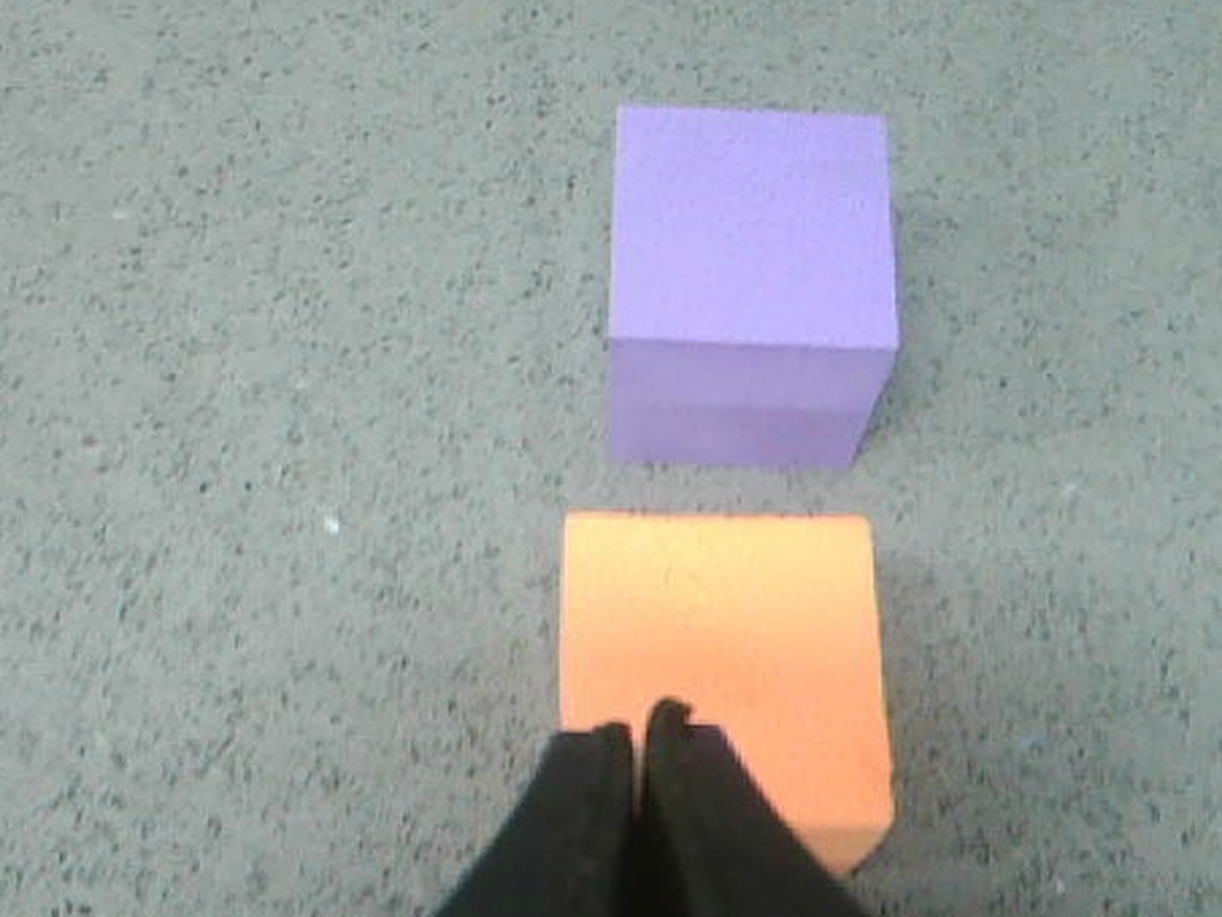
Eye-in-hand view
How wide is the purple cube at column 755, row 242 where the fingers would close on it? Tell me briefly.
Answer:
The real width of the purple cube at column 755, row 242 is roughly 6.1 cm.
